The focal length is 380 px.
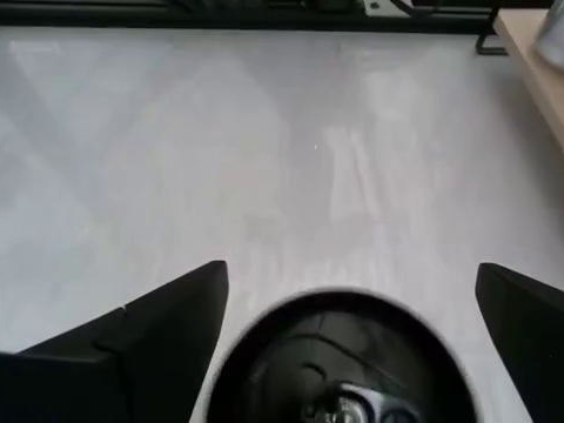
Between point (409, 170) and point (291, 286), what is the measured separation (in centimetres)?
13.7

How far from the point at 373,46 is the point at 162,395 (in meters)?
0.396

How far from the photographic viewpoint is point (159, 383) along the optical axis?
0.239 feet

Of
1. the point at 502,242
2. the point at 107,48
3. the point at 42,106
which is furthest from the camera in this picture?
the point at 107,48

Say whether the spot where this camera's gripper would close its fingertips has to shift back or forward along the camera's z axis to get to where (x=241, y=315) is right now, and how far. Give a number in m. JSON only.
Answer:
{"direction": "forward", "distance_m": 0.140}

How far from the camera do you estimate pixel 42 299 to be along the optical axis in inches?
10.09

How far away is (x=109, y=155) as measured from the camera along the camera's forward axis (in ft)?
1.036

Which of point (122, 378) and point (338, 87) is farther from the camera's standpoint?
point (338, 87)

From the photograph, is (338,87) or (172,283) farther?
(338,87)

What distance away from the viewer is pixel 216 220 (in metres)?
0.284

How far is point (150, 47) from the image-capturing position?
1.271 ft

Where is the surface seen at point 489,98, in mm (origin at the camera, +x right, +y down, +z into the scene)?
(200, -109, 350)

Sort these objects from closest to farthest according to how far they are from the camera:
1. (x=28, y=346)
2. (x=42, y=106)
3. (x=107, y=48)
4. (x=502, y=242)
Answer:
(x=28, y=346) < (x=502, y=242) < (x=42, y=106) < (x=107, y=48)

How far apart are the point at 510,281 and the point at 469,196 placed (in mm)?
228

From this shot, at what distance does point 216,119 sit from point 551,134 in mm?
300

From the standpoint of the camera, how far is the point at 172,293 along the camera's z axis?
84mm

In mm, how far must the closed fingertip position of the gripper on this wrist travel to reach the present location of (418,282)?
168

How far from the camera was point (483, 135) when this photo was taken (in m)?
0.325

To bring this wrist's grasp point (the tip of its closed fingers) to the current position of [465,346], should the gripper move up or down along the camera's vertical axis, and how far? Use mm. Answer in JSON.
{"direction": "down", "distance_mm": 67}

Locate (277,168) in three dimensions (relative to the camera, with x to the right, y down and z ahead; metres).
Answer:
(-0.002, -0.034, 0.308)

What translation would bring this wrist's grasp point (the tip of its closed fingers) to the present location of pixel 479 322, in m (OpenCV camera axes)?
(0.109, 0.055, 0.133)

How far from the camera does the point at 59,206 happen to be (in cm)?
29.2

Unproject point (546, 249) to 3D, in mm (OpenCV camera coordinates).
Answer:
(197, 28, 266)

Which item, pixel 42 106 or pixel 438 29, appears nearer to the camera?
pixel 42 106

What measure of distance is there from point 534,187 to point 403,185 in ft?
0.360

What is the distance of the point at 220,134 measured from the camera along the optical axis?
32.8cm

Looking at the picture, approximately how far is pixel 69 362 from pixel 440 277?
24.9cm
